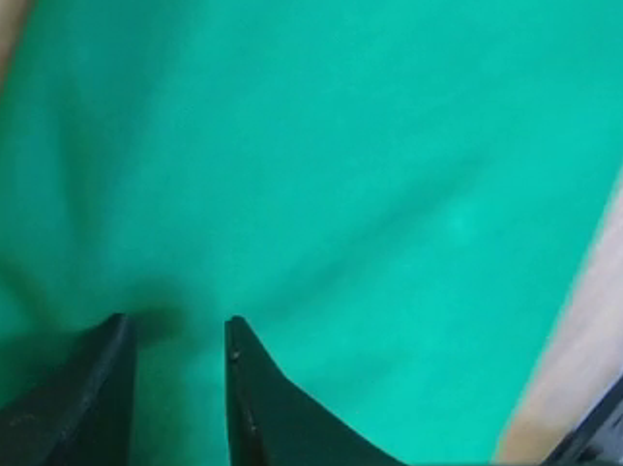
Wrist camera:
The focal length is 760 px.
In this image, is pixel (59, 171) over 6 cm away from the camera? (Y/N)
Y.
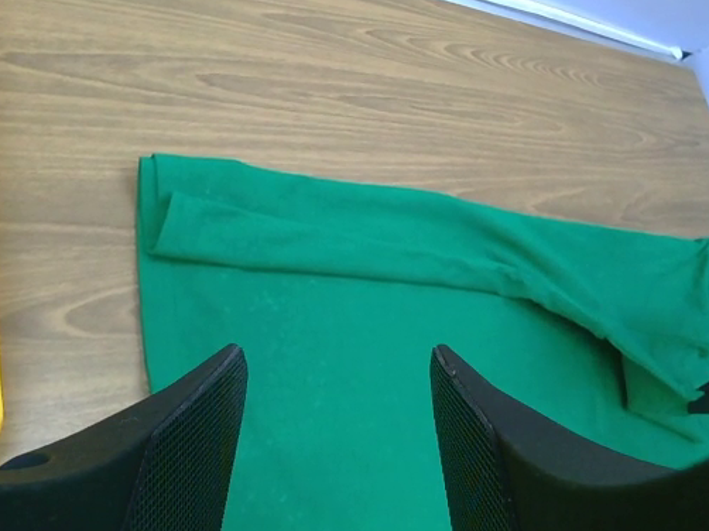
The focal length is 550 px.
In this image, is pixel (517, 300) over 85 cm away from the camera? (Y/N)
N.
